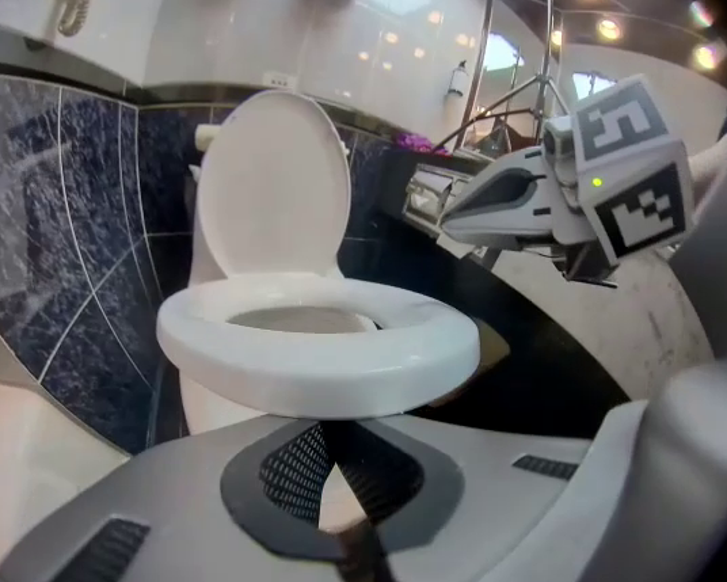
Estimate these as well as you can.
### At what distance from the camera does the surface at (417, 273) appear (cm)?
116.6

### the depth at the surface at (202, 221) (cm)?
34.2

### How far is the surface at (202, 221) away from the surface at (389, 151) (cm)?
65.6

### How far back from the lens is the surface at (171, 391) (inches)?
18.9

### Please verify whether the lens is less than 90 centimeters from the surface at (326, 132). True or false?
True.

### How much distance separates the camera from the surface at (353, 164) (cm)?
67.5

